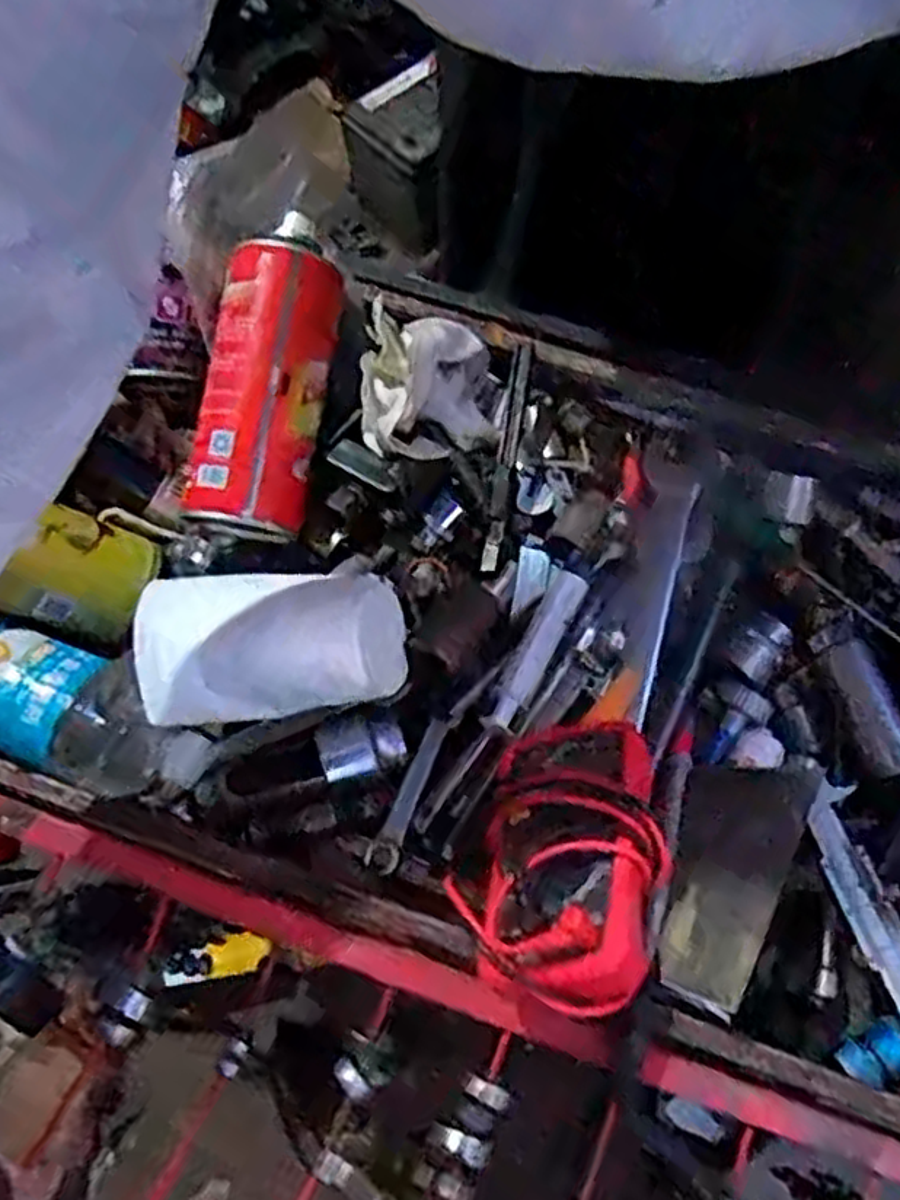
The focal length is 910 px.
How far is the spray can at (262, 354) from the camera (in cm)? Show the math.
Opposite edges: (295, 210), (235, 532)
Physical size ~ 18.7 cm
Size in the image = sqrt((295 - 235)**2 + (532 - 210)**2) = 328 px
Depth = focal length * physical size / size in the image = 910 * 18.7 / 328 = 51.9 cm
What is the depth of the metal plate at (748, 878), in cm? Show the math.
Opposite edges: (788, 767), (704, 1011)
Physical size ~ 12.6 cm
Size in the image = sqrt((788 - 704)**2 + (1011 - 767)**2) = 258 px
Depth = focal length * physical size / size in the image = 910 * 12.6 / 258 = 44.4 cm
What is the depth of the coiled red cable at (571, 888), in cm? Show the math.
Opposite edges: (573, 723), (573, 1018)
Physical size ~ 13.8 cm
Size in the image = 1018 - 723 = 295 px
Depth = focal length * physical size / size in the image = 910 * 13.8 / 295 = 42.6 cm
